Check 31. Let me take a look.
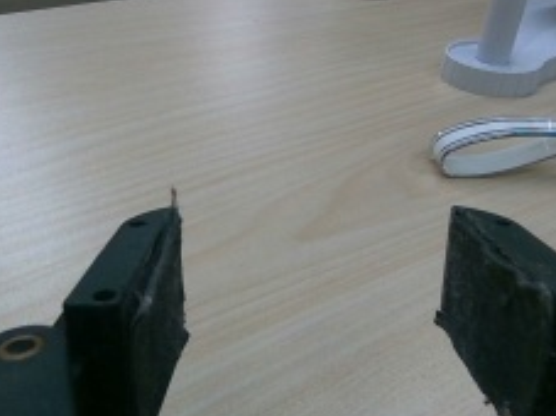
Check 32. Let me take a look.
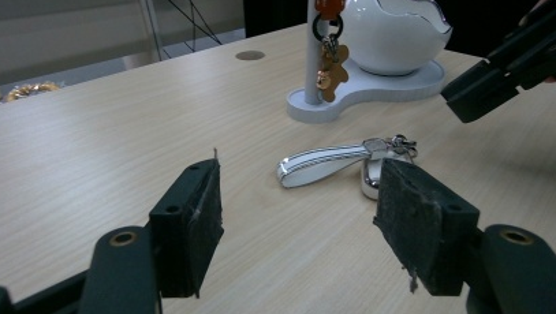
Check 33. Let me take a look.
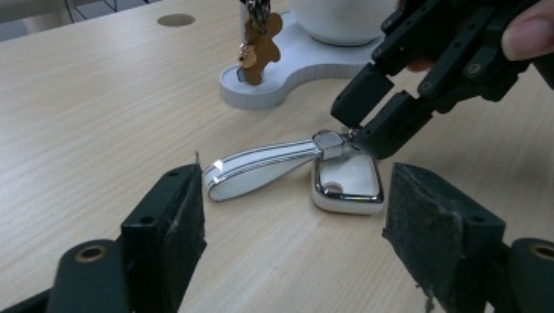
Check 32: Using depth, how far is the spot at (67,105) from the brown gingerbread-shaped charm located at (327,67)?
around 30.8 cm
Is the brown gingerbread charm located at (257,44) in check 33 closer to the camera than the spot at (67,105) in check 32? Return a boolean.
true
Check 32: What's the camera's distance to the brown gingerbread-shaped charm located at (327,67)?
around 28.5 cm
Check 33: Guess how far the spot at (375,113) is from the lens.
around 26.9 cm
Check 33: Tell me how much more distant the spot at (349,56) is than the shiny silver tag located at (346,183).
around 13.4 cm
